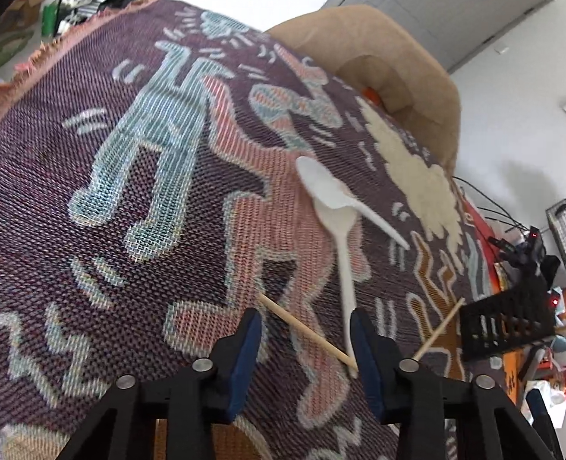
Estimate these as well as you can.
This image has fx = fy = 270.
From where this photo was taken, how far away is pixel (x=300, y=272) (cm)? 17.1cm
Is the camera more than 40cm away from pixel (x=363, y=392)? no
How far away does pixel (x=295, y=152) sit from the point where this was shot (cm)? 22.6cm
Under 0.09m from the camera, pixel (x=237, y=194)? no
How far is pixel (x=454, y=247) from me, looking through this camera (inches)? 13.3in
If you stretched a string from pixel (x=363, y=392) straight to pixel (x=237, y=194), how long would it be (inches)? 6.3in
